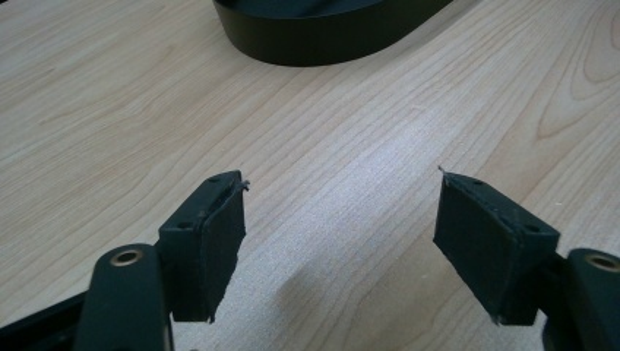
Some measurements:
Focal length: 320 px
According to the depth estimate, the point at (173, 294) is 7.0 cm from the camera.
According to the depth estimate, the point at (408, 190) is 13.6 cm from the camera.
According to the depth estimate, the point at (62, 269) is 14.0 cm from the camera.
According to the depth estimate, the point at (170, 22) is 24.7 cm from the camera.
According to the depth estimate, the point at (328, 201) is 14.0 cm from the camera.
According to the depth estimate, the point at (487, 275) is 7.4 cm from the camera.
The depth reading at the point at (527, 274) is 6.6 cm.
